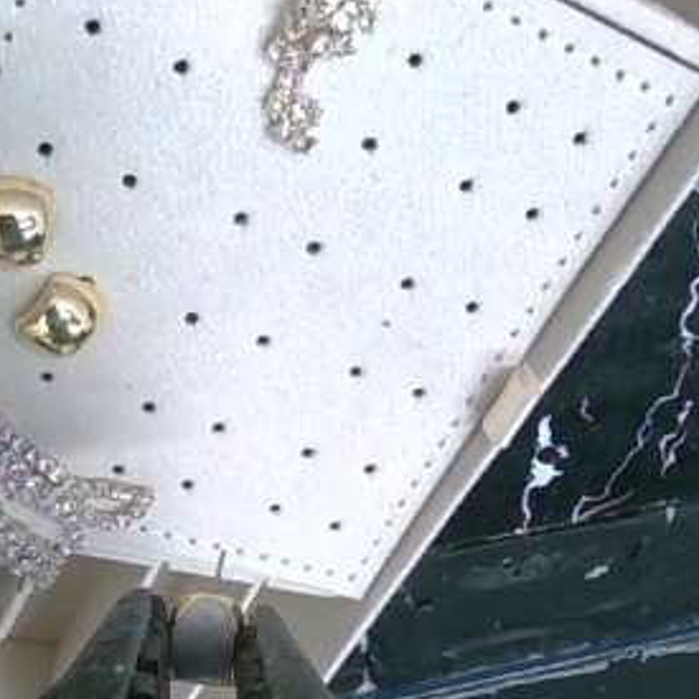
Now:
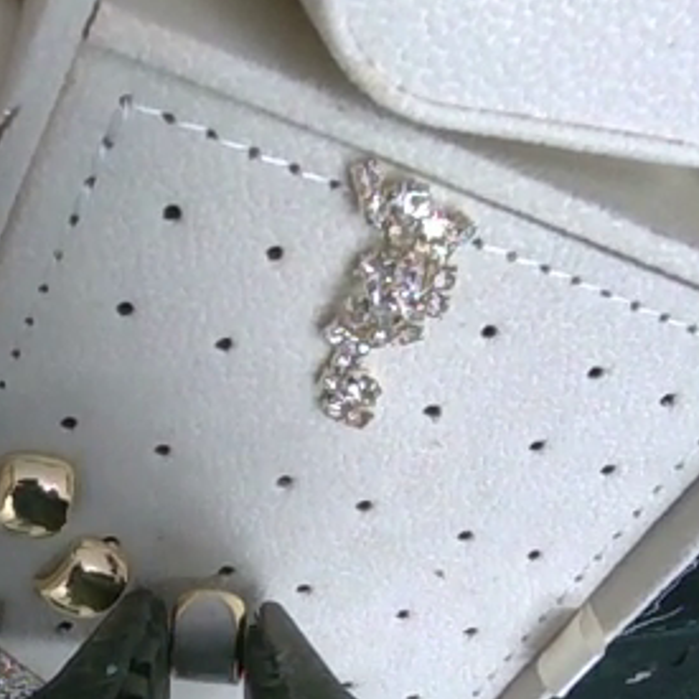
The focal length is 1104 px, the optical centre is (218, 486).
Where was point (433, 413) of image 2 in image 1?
[370, 146]
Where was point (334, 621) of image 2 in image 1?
[292, 377]
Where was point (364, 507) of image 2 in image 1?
[314, 248]
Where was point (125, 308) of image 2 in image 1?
[92, 26]
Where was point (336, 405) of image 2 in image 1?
[284, 130]
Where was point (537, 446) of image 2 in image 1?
[467, 184]
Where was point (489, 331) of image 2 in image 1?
[415, 59]
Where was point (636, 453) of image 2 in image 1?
[556, 195]
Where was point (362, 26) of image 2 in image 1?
out of view
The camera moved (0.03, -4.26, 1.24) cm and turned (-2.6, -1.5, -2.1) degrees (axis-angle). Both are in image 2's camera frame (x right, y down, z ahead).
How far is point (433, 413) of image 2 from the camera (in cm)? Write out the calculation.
In image 1: (370, 146)
Lens distortion: small
Without the rotation = (370, 146) rotated by (2.6, 1.5, 2.1) degrees = (416, 95)
Disparity in y = 95 − 413 = -318 px
Pixels from centre = 95 − 486 = -391 px
Depth = (focal length × move down − pixels from centre × move ahead) / disparity = (1104 × (-4.26) − (-391) × 1.24) / (-318) = (-4703.04 − (-484.84)) / (-318) = -4218.2 / (-318) = 13.3 cm
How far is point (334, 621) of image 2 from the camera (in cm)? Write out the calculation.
In image 1: (292, 377)
Lens distortion: small
Without the rotation = (292, 377) rotated by (2.6, 1.5, 2.1) degrees = (326, 329)
Disparity in y = 329 − 621 = -292 px
Pixels from centre = 329 − 486 = -157 px
Depth = (focal length × move down − pixels from centre × move ahead) / disparity = (1104 × (-4.26) − (-157) × 1.24) / (-292) = (-4703.04 − (-194.68)) / (-292) = -4508.36 / (-292) = 15.4 cm
